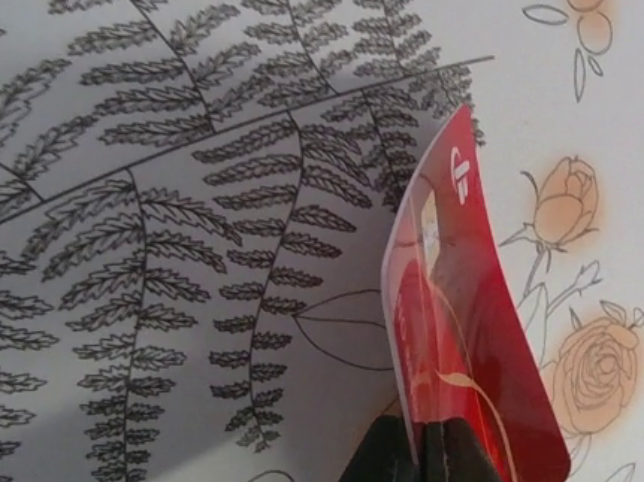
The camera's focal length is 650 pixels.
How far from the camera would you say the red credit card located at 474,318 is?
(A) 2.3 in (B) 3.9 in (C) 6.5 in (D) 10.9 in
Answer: (B) 3.9 in
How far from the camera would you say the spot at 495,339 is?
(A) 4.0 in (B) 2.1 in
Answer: (A) 4.0 in
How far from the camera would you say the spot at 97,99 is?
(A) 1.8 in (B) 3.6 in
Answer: (B) 3.6 in
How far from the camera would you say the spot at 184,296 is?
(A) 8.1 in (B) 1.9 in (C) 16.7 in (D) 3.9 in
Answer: (D) 3.9 in
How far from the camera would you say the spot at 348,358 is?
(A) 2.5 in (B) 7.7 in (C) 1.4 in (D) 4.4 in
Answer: (D) 4.4 in
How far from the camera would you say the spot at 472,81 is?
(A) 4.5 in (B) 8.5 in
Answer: (A) 4.5 in
